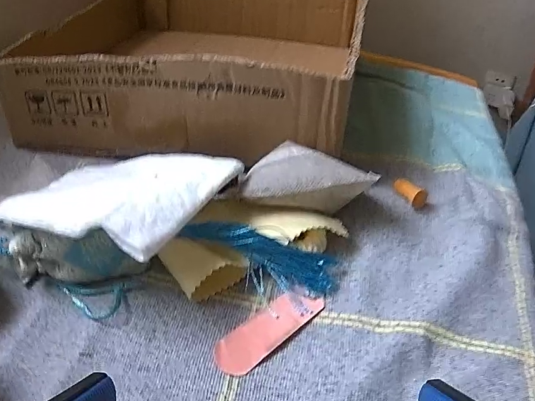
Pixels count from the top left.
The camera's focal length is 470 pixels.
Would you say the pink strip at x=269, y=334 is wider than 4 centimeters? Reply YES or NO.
NO
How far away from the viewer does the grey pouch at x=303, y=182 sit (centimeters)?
Its depth is about 25.8 centimeters.
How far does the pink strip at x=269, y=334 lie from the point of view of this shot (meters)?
Depth: 0.227 meters.
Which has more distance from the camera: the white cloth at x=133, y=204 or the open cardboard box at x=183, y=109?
The open cardboard box, I'd say.
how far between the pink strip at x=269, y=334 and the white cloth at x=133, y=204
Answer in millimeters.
Straight line: 89 millimeters.
